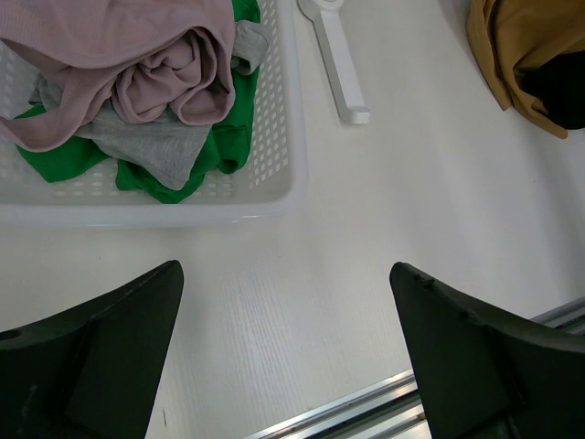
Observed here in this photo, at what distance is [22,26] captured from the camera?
226mm

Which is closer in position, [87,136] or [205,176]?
[87,136]

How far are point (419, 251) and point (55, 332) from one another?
0.432 m

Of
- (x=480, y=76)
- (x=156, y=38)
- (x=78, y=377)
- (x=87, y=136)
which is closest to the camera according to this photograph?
(x=78, y=377)

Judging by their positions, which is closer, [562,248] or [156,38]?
[156,38]

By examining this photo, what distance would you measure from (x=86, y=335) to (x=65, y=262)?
29.5cm

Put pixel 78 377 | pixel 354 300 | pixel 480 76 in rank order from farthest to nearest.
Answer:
pixel 480 76 → pixel 354 300 → pixel 78 377

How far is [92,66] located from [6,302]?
214mm

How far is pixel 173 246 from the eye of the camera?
0.357 meters

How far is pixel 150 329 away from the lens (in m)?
0.113

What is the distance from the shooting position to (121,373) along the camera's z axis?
0.094 m

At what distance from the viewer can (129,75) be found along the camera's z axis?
0.278 metres

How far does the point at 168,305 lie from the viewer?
5.15 inches

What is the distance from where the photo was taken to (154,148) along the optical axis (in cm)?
30.0

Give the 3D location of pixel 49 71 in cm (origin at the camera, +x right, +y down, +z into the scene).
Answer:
(-18.8, -11.6, 27.2)

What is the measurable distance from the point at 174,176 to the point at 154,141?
35 millimetres

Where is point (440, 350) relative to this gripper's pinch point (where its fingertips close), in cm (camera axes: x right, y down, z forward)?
(4.4, 1.8, -4.7)

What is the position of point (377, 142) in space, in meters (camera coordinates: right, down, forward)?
(0.111, -0.106, 0.470)

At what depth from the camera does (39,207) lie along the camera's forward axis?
23.8 centimetres

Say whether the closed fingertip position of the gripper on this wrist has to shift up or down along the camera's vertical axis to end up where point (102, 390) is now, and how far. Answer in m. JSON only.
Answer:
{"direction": "down", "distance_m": 0.021}

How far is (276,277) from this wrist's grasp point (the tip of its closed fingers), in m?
0.240

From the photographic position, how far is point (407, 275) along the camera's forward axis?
0.427 ft

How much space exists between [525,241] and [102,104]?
0.559 meters

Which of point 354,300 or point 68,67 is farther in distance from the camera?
point 354,300

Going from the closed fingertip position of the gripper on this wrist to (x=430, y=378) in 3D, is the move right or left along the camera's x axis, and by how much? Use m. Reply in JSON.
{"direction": "right", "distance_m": 0.044}

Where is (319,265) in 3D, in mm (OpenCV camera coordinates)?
(29, 48, 404)

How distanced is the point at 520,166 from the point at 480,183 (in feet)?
0.309
